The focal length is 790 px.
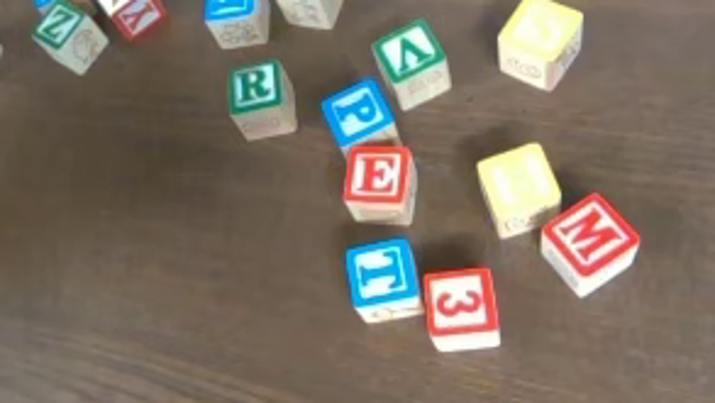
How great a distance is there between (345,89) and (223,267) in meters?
0.123

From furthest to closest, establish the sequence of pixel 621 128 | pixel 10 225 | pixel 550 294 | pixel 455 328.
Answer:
pixel 10 225, pixel 621 128, pixel 550 294, pixel 455 328

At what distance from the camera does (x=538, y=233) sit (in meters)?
0.405

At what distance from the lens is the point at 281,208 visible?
17.17 inches

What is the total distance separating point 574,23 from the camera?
41.0 cm

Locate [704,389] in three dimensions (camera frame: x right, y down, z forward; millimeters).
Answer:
(148, 82, 364)

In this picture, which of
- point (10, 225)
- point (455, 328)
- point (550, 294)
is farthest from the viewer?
point (10, 225)

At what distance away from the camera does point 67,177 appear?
0.473 metres

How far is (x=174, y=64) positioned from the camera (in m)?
0.489

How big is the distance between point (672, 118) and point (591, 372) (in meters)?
0.134

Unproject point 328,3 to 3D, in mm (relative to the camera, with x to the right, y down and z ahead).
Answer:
(-18, -114, 460)

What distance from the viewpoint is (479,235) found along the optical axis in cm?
41.0

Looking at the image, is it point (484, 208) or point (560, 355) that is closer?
point (560, 355)

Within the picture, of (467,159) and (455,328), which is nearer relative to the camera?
(455,328)

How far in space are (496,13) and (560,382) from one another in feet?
0.671

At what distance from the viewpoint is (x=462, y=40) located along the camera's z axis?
1.495ft

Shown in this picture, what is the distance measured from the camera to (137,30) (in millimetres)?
499

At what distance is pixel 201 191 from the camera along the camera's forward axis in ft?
1.478

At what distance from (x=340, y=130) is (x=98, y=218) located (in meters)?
0.158

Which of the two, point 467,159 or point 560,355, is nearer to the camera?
point 560,355

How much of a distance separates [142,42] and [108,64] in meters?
0.027

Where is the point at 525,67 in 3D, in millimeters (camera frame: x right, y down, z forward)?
(84, -68, 422)

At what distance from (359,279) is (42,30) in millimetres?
268
